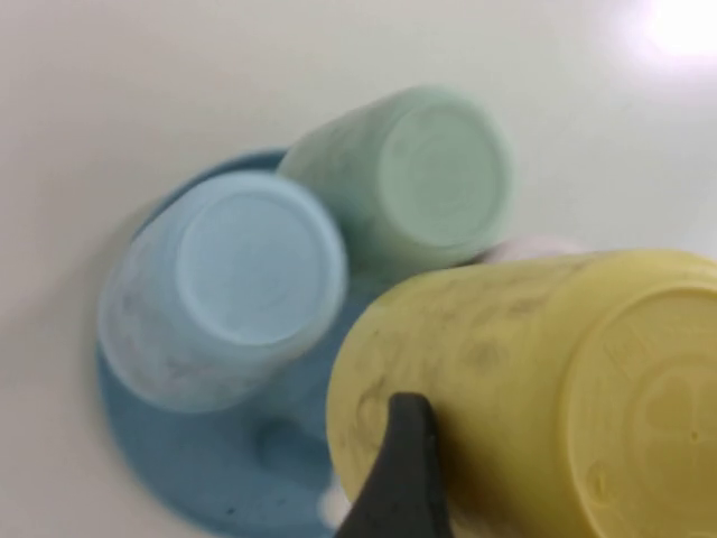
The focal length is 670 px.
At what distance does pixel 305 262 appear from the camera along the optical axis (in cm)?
19.6

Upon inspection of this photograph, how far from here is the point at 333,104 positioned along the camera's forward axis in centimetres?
36.1

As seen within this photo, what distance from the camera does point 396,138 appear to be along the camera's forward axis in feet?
0.677

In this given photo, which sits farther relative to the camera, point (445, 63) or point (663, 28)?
point (663, 28)

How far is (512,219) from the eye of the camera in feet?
1.270

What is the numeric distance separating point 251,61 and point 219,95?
26mm

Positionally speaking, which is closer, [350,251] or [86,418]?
[350,251]

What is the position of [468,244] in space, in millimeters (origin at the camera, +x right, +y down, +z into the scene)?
(35, -9, 215)

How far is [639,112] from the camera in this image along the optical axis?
16.62 inches

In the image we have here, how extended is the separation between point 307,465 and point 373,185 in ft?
0.590

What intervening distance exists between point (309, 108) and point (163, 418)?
17.4 cm

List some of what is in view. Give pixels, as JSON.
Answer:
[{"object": "yellow cup", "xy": [538, 381]}]

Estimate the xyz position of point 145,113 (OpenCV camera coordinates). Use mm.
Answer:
(-105, -78, 331)

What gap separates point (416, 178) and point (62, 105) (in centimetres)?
19.9

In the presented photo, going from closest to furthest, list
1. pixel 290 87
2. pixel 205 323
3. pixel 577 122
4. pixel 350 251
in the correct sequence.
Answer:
pixel 205 323 < pixel 350 251 < pixel 290 87 < pixel 577 122

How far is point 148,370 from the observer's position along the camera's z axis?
226 mm

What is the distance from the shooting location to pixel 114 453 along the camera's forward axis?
0.311 metres

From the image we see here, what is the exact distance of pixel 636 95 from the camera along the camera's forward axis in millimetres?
423
